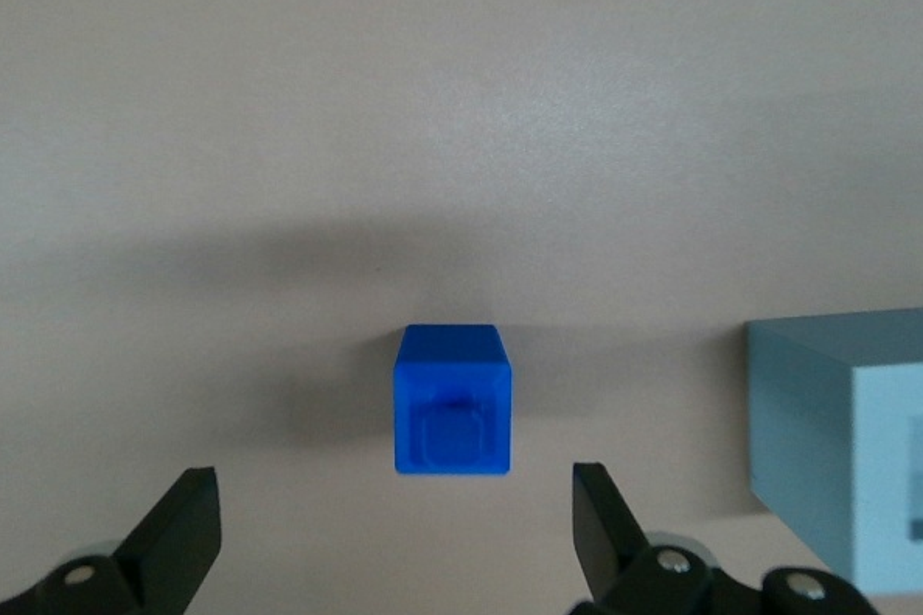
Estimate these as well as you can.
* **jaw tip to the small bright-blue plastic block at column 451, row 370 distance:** 8.1cm.
